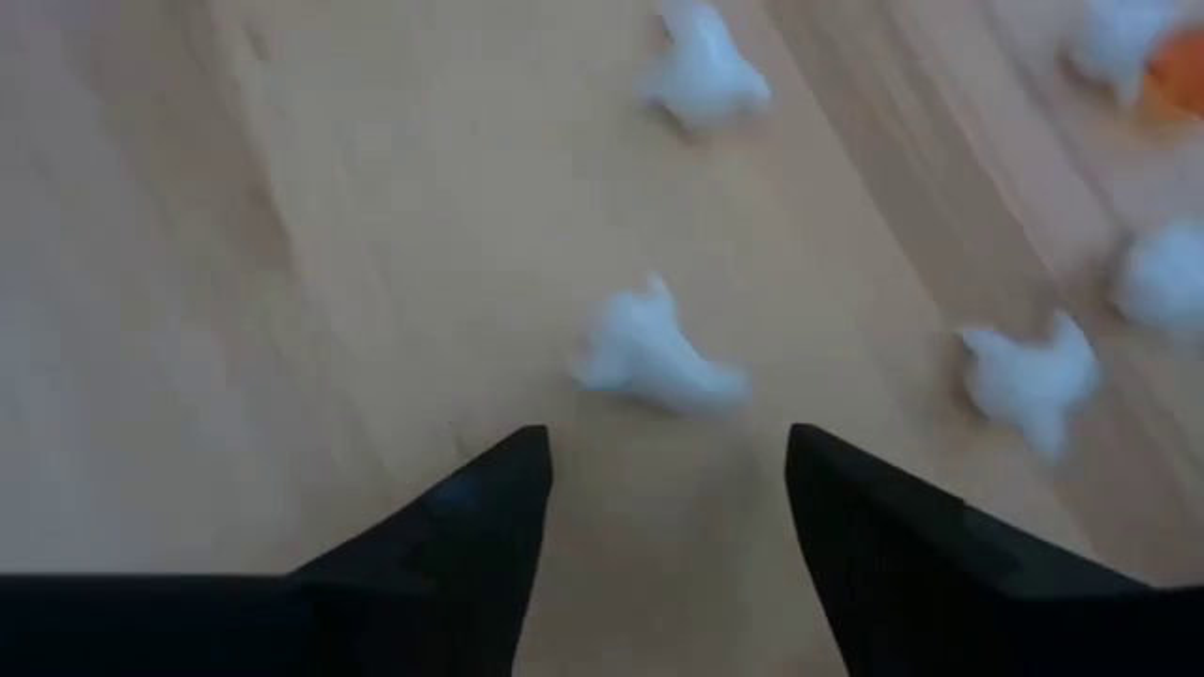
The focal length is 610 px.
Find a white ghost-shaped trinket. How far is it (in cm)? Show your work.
Position in the image: (657, 358)
Edge pixels: (601, 310), (692, 412)
Span in pixels = √((692 − 601)² + (412 − 310)²) = 137 px
True span ≈ 2.6 cm
Distance = focal length × true span / span in pixels = 610 × 2.6 / 137 = 11.6 cm
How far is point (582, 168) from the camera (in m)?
0.124
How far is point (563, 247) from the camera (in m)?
0.120
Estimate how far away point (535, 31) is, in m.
0.128
